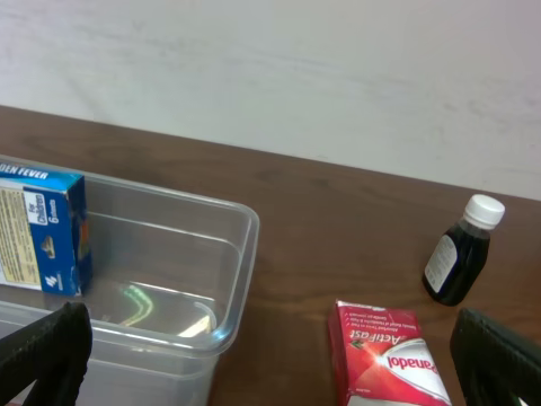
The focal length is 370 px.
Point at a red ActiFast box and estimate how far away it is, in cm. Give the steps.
Position in the image: (384, 370)
Edges: (333, 353), (429, 353)
Size in the image = 429 - 333 = 96 px
Actual size: about 6.9 cm
Depth = focal length * actual size / size in the image = 370 * 6.9 / 96 = 26.6 cm
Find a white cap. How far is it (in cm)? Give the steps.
Position in the image: (485, 209)
Edges: (477, 225), (491, 197)
Size in the image = sqrt((491 - 477)^2 + (225 - 197)^2) = 31 px
Actual size: about 2.9 cm
Depth = focal length * actual size / size in the image = 370 * 2.9 / 31 = 34.6 cm
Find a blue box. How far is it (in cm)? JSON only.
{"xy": [1, 226], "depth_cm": 25.1}
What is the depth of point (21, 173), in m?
0.237
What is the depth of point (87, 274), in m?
0.294
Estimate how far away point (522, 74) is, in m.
0.540
